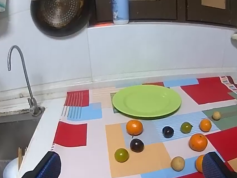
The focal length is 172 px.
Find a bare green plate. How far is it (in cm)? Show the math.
Pixel: (147, 101)
Edges: (112, 102), (181, 102)
Apparent span = 181 − 112 = 69 px
Actual span ≈ 21.7 cm
Distance = focal length × actual span ÷ apparent span = 172 × 21.7 ÷ 69 = 54.1 cm
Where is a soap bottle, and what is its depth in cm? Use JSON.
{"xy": [120, 1], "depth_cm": 52.6}
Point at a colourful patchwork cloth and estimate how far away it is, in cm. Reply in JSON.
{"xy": [234, 143], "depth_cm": 36.1}
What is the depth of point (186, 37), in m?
0.624
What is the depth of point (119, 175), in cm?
31.0
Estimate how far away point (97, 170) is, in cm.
32.0
